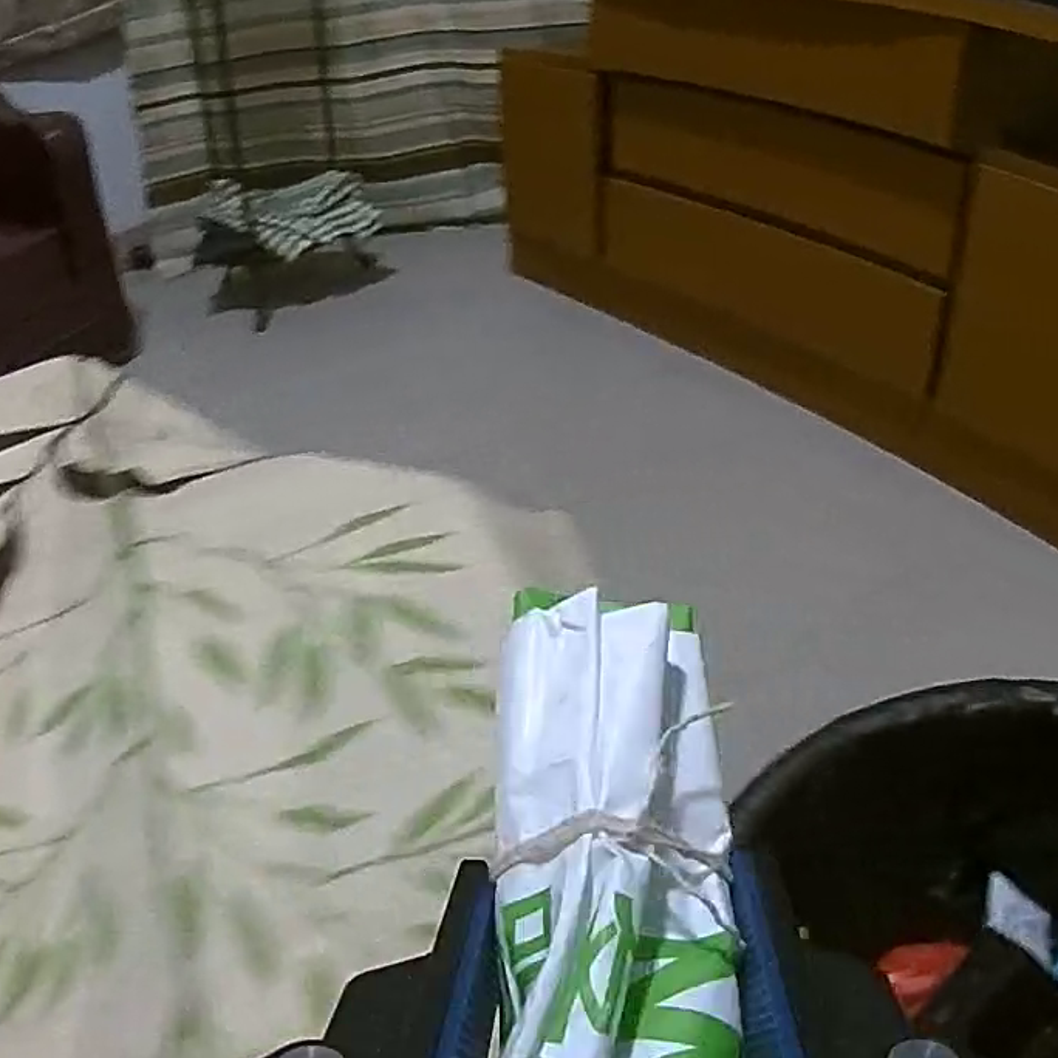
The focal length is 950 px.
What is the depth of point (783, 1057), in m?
0.082
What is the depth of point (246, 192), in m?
1.753
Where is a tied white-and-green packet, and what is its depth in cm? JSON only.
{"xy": [619, 1034], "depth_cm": 9.5}
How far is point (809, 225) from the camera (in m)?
1.238
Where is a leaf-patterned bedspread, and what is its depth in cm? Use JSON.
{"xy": [36, 747], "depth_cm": 19.9}
